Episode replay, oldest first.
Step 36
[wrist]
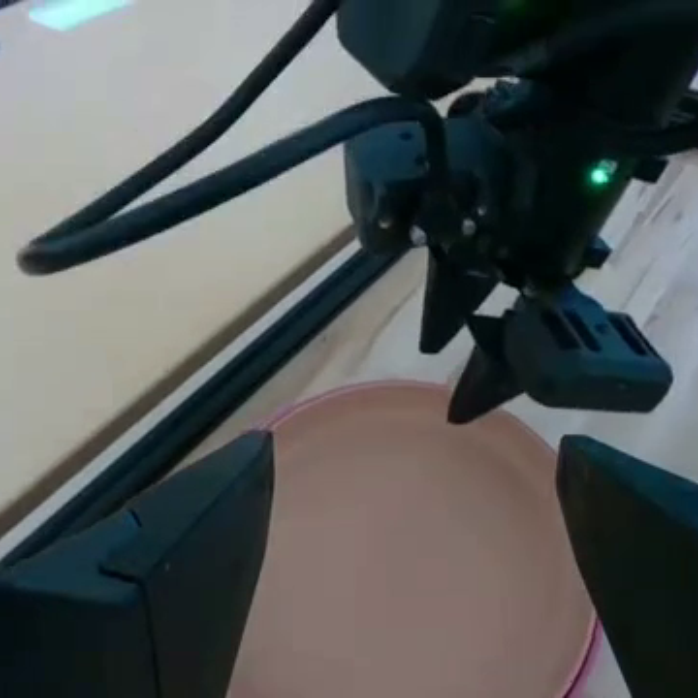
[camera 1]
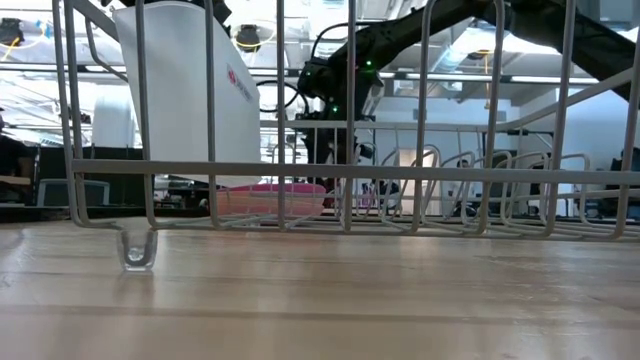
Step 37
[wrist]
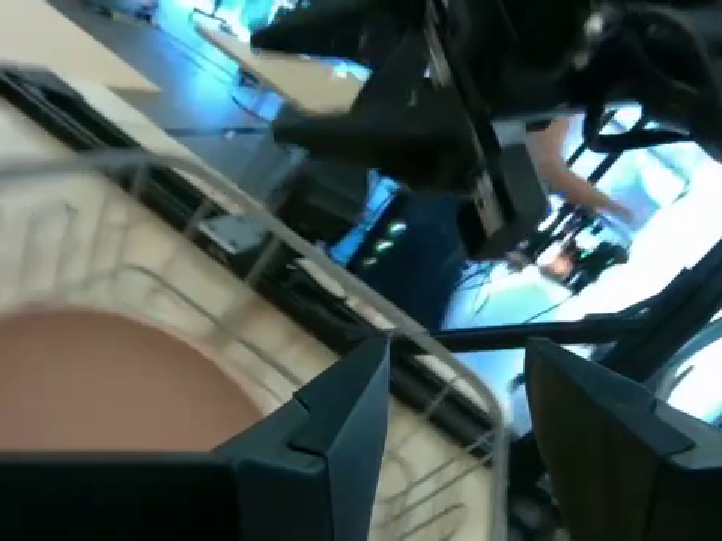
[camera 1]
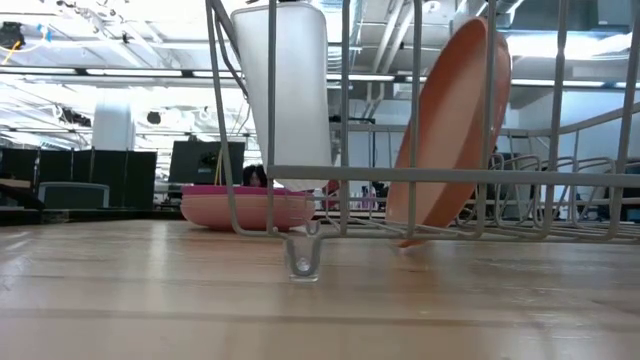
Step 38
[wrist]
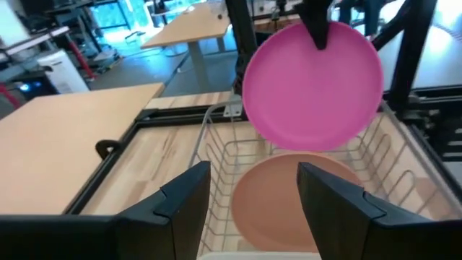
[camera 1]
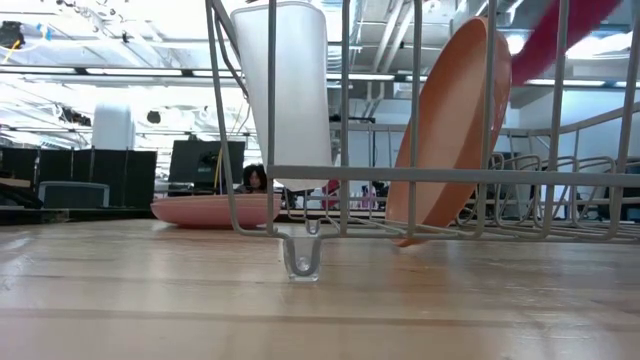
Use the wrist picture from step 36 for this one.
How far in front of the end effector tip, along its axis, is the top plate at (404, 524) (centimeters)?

Around 20.4 centimeters to go.

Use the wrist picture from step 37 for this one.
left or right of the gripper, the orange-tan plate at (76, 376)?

From what I can see, left.

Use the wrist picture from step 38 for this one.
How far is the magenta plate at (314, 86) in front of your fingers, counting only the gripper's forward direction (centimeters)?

It's 26.2 centimeters.

